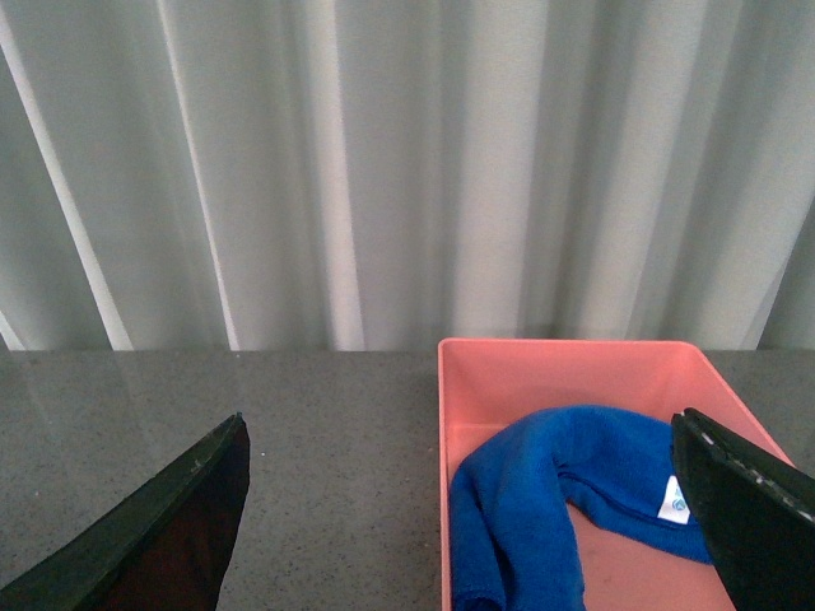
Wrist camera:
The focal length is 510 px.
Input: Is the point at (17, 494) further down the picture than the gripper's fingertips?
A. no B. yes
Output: B.
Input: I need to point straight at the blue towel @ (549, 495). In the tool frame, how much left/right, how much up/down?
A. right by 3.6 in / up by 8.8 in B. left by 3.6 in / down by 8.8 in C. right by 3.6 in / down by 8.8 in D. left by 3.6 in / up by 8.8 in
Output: C.
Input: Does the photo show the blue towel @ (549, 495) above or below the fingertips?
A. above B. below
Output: B.
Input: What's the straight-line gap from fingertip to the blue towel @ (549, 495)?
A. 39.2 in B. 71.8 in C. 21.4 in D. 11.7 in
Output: D.
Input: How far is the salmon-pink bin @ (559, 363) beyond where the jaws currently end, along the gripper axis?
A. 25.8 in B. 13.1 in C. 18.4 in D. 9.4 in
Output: B.
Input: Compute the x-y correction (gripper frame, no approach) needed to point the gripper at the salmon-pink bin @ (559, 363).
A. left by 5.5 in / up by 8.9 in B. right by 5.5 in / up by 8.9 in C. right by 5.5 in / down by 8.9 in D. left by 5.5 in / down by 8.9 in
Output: C.
